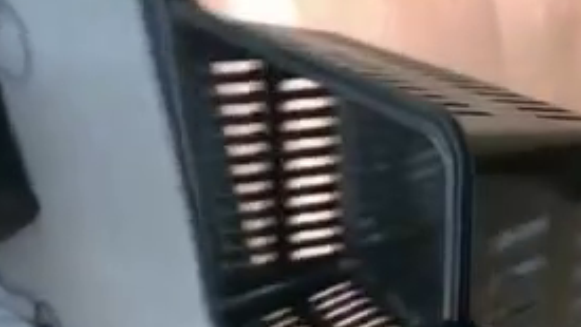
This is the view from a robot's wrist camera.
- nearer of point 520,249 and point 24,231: point 520,249
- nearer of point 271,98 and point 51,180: point 271,98
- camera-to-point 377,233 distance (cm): 25.1
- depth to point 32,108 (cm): 217.9
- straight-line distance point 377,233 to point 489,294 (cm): 14.0
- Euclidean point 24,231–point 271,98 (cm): 232.0
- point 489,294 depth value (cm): 11.1
